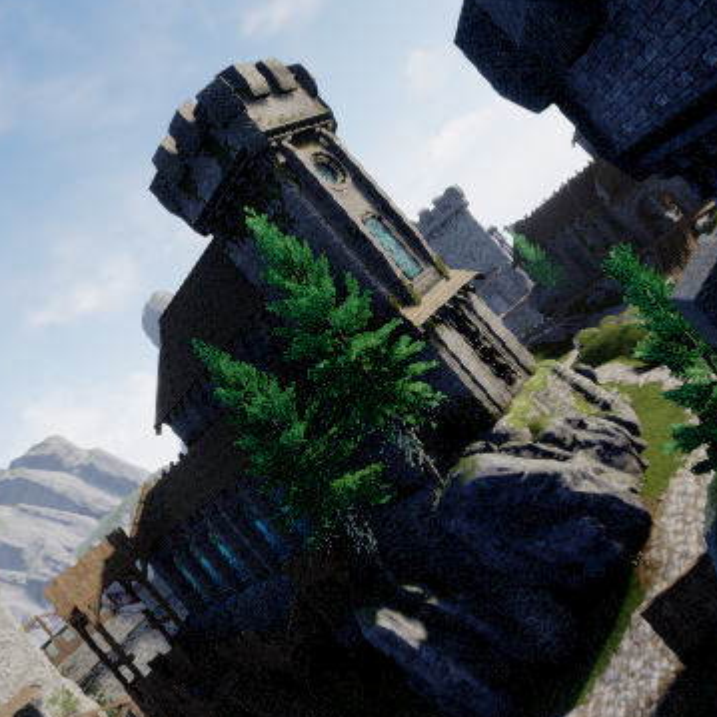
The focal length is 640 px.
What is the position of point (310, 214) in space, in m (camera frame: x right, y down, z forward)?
(-2.27, -6.66, 29.21)

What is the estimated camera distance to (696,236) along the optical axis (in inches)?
2152

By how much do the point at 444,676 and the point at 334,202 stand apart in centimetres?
2065

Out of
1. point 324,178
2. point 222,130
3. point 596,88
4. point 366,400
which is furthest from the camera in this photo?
point 324,178

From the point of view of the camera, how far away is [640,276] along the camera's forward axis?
1843 centimetres

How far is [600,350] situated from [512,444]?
823 inches

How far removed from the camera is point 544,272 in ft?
218

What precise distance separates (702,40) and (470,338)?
26479 mm

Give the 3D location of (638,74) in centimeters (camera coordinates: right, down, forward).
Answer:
(314, -322, 730)

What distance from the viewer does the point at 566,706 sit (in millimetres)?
23606

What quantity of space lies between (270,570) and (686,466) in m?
23.1

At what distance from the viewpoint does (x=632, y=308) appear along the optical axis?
4983cm

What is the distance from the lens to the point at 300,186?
96.9 feet

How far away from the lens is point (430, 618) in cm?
2731

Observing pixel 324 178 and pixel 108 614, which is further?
pixel 108 614

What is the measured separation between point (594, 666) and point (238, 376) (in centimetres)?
1731

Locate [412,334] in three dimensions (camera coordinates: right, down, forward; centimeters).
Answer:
(239, -114, 2926)

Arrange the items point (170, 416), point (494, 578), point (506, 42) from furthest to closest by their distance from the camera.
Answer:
1. point (170, 416)
2. point (494, 578)
3. point (506, 42)

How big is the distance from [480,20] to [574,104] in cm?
191

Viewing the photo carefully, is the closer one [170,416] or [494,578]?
[494,578]

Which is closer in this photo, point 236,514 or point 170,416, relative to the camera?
point 236,514

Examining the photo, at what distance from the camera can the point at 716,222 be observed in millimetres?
52632

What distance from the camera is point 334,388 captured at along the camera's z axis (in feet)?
79.2
